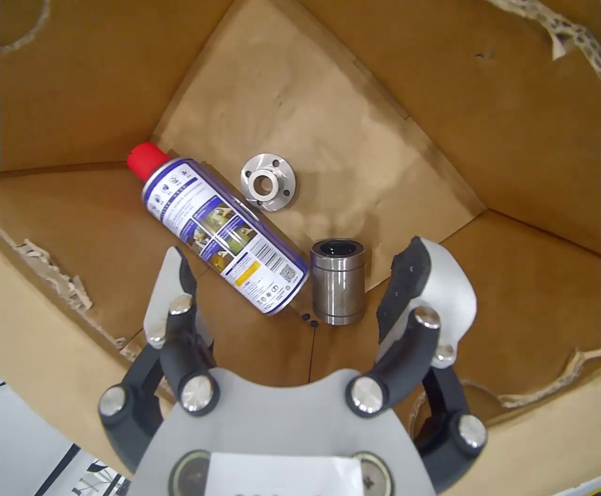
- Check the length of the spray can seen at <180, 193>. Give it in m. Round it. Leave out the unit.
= 0.20
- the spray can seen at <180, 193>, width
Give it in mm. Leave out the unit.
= 59
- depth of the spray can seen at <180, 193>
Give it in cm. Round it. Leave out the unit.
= 18
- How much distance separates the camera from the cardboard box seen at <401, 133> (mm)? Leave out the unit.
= 192
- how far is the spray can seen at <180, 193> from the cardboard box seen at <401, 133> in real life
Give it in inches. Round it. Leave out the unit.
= 8
